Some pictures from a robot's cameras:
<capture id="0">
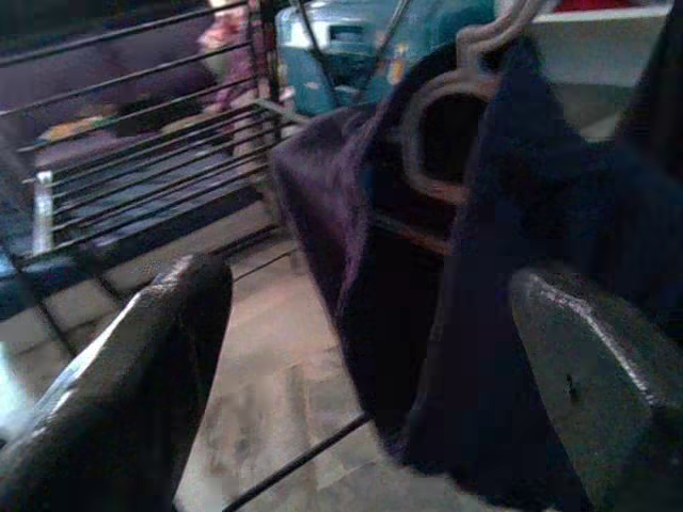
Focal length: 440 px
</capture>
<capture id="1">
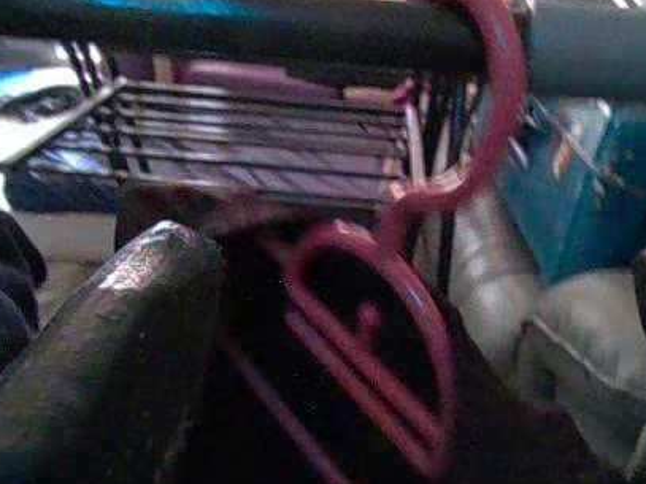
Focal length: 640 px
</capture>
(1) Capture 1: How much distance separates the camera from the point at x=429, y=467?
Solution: I'd estimate 17.6 centimeters.
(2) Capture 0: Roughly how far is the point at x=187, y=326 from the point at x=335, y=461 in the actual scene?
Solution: 83.9 centimeters or so.
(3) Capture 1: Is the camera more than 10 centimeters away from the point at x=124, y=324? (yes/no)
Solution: no
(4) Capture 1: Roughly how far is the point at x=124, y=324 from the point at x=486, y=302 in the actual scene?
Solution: Somewhere around 73.9 centimeters.
